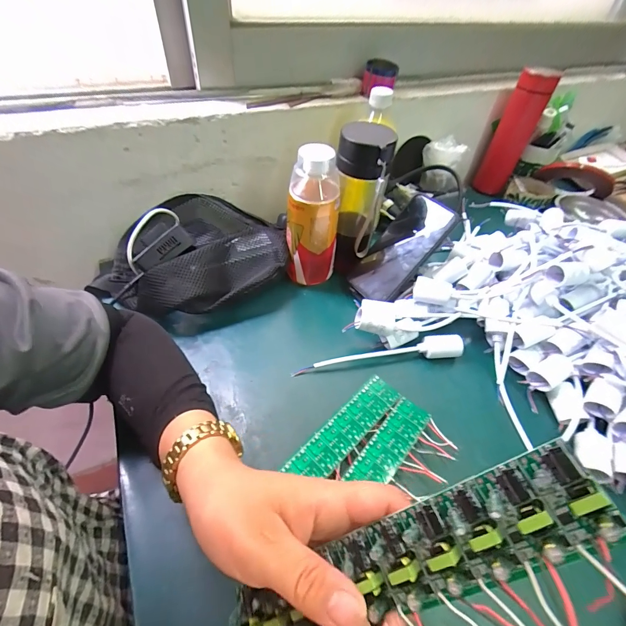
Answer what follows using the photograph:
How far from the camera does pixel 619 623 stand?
272 mm

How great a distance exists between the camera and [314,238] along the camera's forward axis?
0.451 metres

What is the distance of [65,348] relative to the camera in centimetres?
26.9

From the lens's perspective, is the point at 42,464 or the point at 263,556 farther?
the point at 42,464

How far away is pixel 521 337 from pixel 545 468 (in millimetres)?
338

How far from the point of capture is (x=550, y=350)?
416mm

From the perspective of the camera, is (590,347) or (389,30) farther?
(389,30)

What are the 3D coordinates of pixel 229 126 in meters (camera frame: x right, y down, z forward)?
(-0.117, -0.260, 0.475)

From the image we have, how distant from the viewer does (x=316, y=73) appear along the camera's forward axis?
50.5cm

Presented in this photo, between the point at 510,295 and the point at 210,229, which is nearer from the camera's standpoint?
the point at 510,295

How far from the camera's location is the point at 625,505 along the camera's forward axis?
0.336m

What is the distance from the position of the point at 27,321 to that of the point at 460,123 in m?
0.713

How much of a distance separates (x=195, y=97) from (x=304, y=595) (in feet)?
1.877

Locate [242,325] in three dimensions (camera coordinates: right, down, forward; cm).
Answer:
(-9.6, 1.7, 46.2)

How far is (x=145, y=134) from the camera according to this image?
449 mm

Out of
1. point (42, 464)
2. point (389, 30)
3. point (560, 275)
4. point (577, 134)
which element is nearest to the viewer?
point (42, 464)

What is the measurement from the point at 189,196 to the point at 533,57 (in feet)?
2.572

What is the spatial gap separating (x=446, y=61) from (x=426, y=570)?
0.788m

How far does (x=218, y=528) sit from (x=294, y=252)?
361 mm

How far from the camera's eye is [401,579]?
146 millimetres

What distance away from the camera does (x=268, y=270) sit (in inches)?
18.09

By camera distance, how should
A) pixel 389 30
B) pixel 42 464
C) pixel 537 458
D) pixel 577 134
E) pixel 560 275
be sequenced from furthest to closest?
pixel 577 134 → pixel 389 30 → pixel 560 275 → pixel 42 464 → pixel 537 458

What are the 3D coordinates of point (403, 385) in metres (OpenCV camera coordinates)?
(0.115, 0.092, 0.433)
